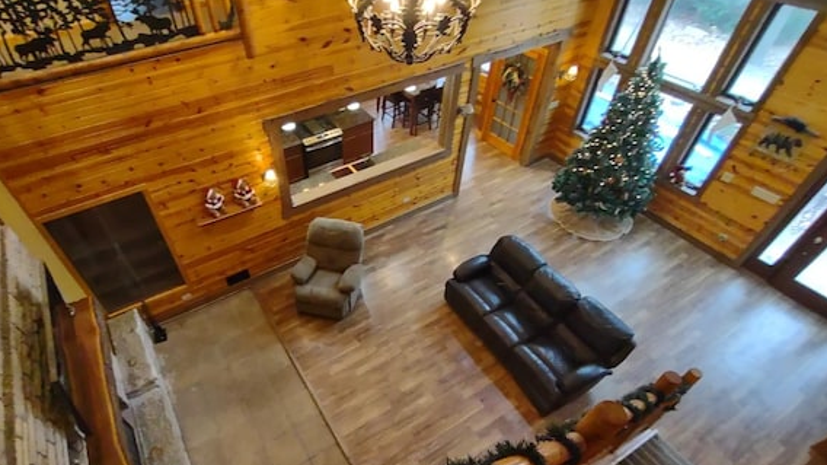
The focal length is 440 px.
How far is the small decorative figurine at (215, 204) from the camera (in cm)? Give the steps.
Opposite edges: (214, 187), (214, 218)
Physical span ≈ 32.5 cm
Span in the image = 218 − 187 = 31 px
Distance from the camera = focal length × physical span / span in the image = 440 × 32.5 / 31 = 461.3 cm
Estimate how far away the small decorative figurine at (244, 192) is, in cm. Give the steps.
Opposite edges: (237, 179), (254, 205)
Physical span ≈ 34.4 cm
Span in the image = √((254 − 237)² + (205 − 179)²) = 31 px
Distance from the camera = focal length × physical span / span in the image = 440 × 34.4 / 31 = 488.3 cm
